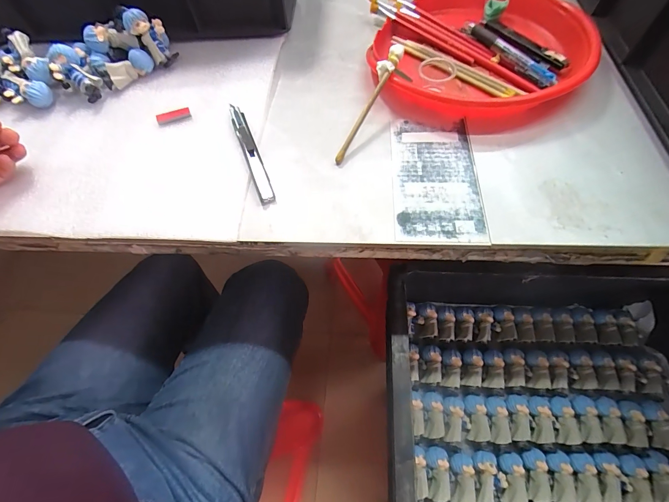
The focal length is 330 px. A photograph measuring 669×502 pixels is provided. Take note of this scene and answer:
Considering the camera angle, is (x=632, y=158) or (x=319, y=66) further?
(x=319, y=66)

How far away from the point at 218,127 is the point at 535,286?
447mm

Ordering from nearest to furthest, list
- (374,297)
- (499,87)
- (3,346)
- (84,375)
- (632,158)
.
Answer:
(632,158), (499,87), (84,375), (374,297), (3,346)

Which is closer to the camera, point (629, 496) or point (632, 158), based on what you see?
point (632, 158)

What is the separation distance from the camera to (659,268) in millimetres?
423

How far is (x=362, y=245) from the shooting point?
0.286 meters

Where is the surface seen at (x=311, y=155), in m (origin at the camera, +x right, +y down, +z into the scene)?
(-0.024, -0.099, 0.339)

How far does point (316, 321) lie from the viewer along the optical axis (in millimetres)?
1002

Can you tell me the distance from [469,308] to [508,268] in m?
0.105

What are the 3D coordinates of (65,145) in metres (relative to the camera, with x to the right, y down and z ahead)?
(-0.302, -0.118, 0.367)

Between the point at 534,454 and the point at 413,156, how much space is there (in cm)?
39.5

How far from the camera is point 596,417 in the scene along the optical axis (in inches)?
17.00

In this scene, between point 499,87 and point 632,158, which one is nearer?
point 632,158

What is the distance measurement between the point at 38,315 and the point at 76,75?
119.1 cm

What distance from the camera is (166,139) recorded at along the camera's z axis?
364mm

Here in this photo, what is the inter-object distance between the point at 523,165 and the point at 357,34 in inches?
11.52

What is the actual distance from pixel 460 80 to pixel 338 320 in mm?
750

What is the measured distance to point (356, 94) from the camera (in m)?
0.378

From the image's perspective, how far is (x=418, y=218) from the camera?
0.294 metres

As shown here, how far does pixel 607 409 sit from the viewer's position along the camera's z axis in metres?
0.423

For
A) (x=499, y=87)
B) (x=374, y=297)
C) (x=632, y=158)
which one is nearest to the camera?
(x=632, y=158)

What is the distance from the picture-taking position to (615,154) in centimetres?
32.0

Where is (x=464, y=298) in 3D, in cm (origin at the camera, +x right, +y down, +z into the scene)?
(19.8, 7.2, 49.7)
